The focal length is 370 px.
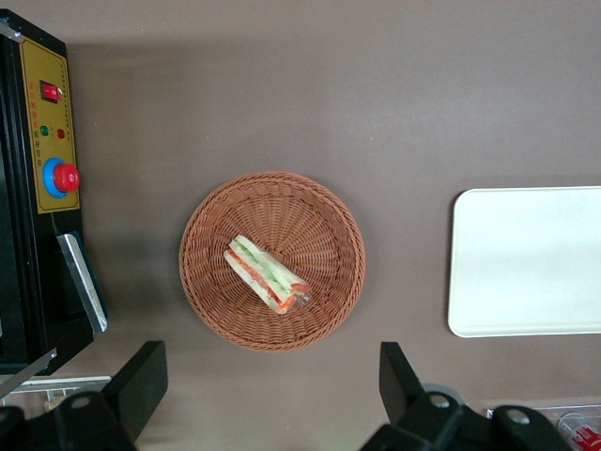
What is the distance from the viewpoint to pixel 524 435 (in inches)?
3.50

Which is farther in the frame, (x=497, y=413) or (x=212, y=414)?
(x=212, y=414)

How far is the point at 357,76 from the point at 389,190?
19.0cm

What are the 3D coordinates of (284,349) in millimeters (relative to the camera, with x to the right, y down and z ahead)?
(-31, 196, 600)

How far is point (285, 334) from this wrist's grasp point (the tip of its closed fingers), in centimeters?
46.9

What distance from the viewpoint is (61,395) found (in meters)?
0.669

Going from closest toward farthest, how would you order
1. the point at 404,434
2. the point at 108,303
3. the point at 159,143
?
1. the point at 404,434
2. the point at 159,143
3. the point at 108,303

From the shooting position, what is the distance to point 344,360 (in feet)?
2.180

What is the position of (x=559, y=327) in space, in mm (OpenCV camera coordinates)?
(466, 176, 658)

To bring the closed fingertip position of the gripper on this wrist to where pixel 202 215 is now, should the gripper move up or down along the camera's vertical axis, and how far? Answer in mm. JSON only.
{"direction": "up", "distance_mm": 75}

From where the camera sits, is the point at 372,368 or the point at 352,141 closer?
the point at 352,141

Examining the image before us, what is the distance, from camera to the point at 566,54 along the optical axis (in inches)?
22.82

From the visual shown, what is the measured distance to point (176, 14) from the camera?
0.561 m

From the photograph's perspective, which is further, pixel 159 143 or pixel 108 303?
pixel 108 303

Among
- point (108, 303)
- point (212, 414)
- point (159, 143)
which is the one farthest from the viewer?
point (212, 414)

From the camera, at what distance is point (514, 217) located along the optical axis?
0.621 meters

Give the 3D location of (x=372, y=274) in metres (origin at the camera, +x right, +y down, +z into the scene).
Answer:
(0.121, 0.077, 0.637)

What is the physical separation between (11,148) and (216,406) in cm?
52.6

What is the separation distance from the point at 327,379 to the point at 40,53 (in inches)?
26.66

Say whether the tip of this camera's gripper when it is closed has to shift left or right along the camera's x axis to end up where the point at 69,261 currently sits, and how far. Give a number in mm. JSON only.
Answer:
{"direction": "left", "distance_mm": 310}

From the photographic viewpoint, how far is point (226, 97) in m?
0.583

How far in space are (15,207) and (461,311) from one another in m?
0.699

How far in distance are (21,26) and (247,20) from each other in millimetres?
296

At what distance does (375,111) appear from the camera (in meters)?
0.590

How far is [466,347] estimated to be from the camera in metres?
0.663

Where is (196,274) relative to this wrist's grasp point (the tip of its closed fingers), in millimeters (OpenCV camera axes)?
(-162, 20, 432)

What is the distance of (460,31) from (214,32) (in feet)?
1.270
